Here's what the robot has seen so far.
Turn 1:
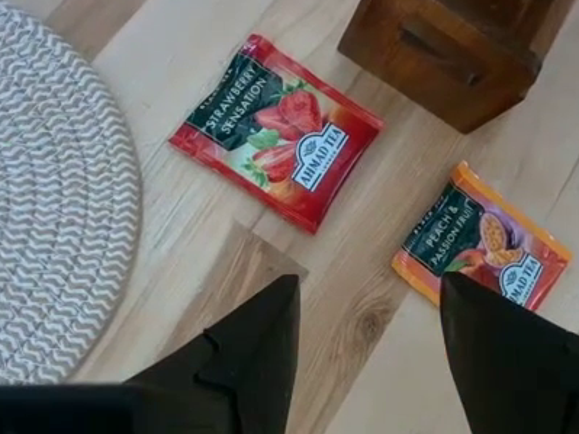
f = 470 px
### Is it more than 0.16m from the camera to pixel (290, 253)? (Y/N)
Y

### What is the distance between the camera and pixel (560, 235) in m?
0.230m

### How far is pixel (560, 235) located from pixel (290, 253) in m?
0.140m

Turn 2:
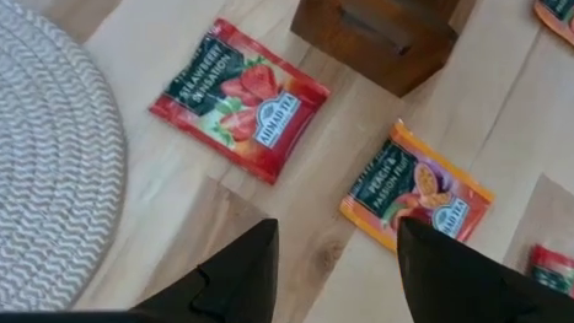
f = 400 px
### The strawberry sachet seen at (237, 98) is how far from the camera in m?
0.215m

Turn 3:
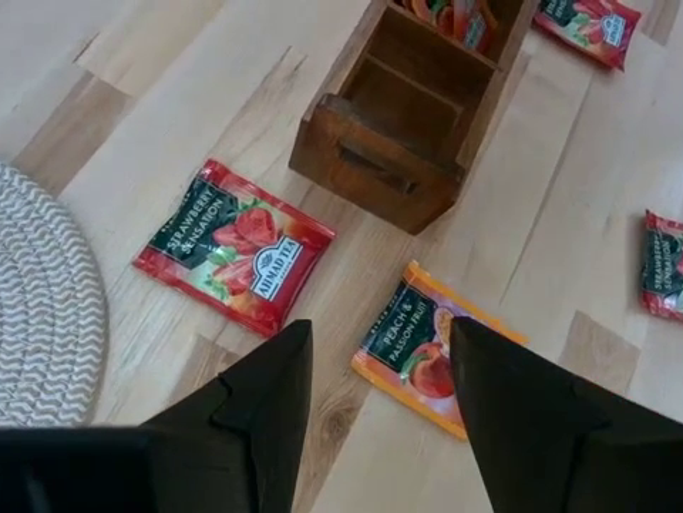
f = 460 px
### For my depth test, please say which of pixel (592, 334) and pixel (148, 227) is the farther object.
pixel (592, 334)

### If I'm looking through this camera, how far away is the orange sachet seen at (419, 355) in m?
0.230m

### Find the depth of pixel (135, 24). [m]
0.248m

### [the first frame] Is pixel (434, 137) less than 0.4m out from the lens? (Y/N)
Y

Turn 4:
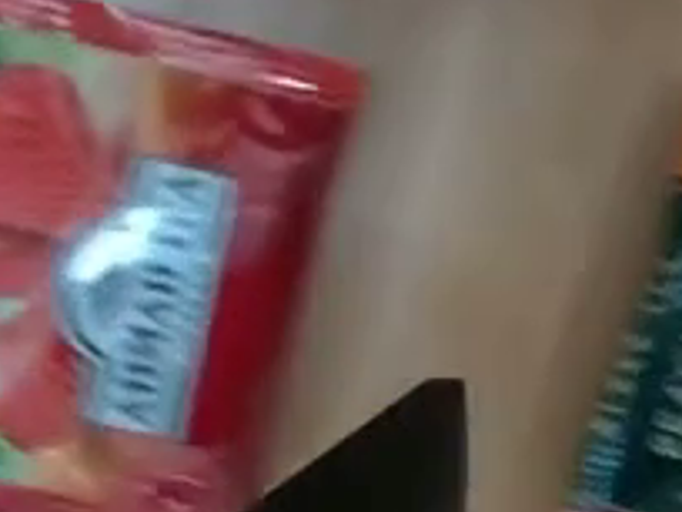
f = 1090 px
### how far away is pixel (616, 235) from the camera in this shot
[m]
0.134m

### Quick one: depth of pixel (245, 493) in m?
0.140m

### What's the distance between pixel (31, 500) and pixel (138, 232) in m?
0.036m

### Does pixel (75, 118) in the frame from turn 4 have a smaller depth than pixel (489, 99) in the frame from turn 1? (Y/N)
Y

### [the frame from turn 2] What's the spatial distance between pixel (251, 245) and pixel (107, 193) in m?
0.132m

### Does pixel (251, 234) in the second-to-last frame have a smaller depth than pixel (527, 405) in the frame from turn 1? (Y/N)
N

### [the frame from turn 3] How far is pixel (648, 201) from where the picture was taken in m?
0.296m

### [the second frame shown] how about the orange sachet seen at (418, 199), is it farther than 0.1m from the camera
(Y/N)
Y

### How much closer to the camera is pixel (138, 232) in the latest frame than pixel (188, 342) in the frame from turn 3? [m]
0.075m

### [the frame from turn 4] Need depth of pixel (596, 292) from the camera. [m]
0.135m

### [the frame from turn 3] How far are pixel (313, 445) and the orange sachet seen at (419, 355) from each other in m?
0.066m

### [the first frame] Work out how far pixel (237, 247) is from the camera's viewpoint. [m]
0.208m

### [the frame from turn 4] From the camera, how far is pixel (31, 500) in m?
0.142m

